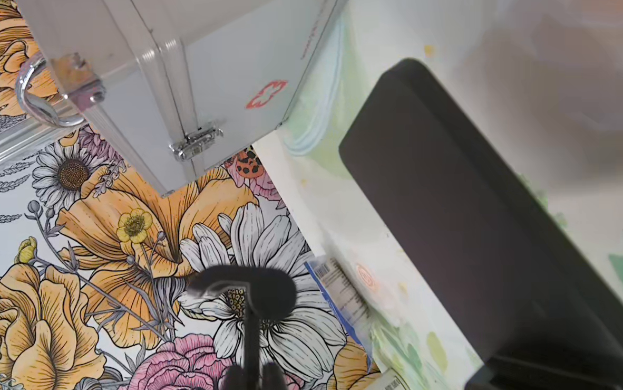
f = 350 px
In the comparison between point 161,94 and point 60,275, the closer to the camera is point 161,94.
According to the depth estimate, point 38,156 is 55.5 cm from the camera.
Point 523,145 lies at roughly 17.7 cm from the camera.
